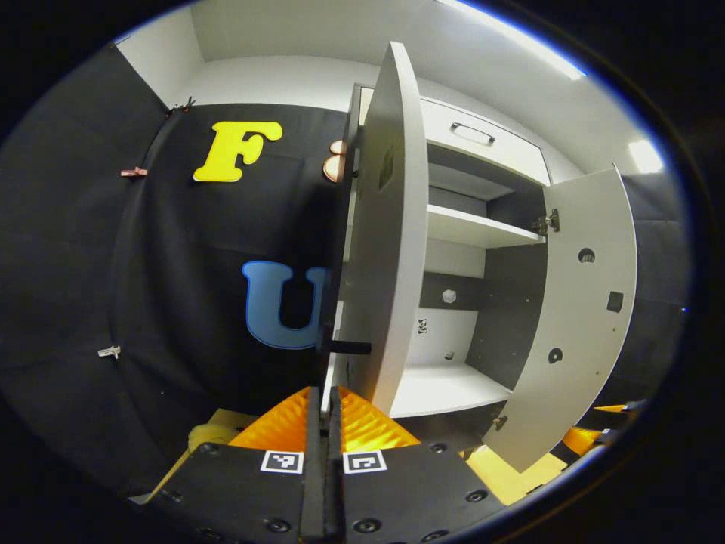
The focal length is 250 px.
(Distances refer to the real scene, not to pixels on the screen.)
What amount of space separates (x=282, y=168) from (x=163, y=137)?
0.54 metres

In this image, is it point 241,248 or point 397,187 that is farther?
point 241,248

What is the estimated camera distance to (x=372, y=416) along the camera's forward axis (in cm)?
9.9

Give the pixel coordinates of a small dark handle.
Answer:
[345, 347]

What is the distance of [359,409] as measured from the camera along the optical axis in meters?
0.11

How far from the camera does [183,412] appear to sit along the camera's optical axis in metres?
0.61

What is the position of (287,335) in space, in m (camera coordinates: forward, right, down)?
(0.714, -0.233, 0.229)

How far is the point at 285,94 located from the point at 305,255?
0.82 m

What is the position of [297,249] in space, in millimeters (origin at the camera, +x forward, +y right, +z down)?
(715, -198, -78)

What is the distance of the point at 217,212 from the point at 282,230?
226mm

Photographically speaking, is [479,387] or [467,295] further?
[467,295]

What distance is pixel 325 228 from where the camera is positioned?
743 millimetres

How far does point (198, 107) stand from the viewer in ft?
1.96

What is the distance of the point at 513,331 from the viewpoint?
56.3 centimetres

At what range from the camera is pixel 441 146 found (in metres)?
0.42

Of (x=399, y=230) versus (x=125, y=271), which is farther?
(x=125, y=271)

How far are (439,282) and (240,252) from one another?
2.021 ft

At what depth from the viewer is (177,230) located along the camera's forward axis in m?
0.59
